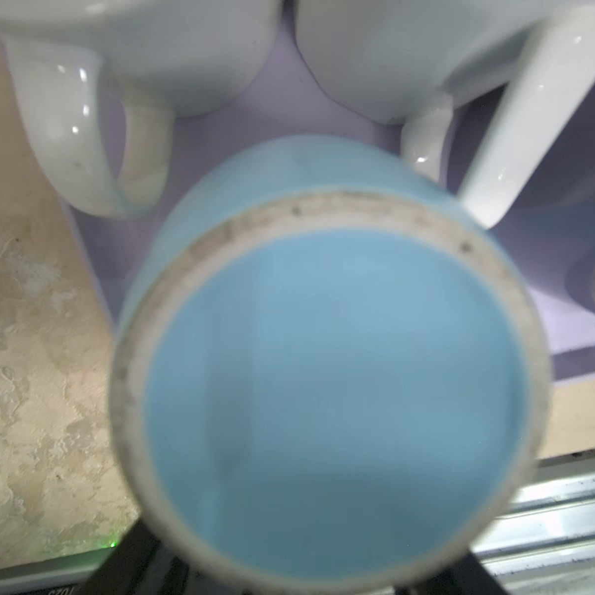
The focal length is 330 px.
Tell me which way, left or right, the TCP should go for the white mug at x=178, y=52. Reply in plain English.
I'd say left.
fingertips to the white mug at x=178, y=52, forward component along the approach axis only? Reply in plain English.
Roughly 2.9 cm ahead of the tips.
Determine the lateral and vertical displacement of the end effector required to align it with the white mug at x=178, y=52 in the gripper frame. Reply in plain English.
It's 2.6 cm left and 9.8 cm up.
